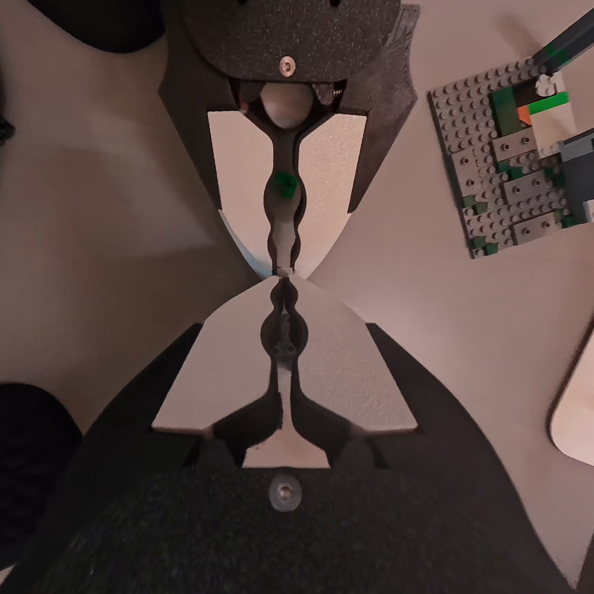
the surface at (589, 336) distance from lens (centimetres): 24.0
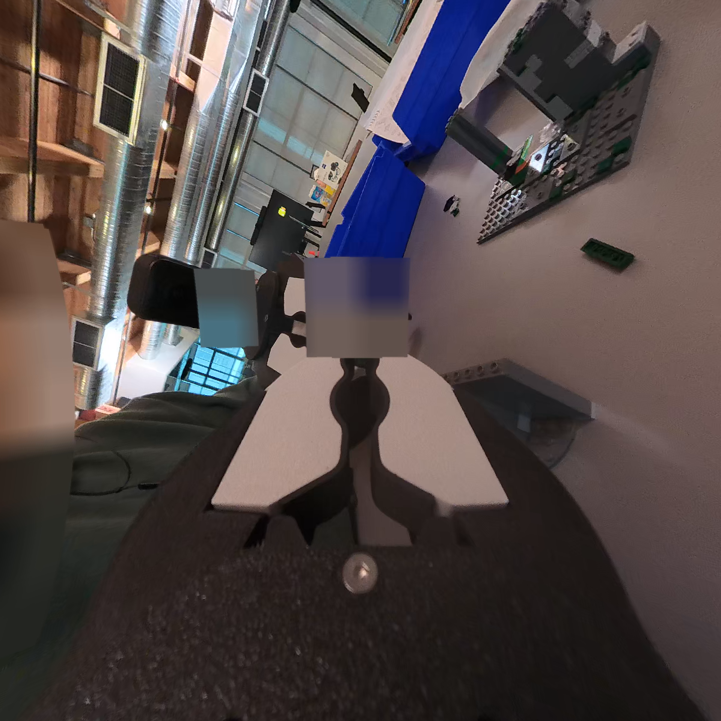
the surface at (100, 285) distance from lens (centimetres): 350.5
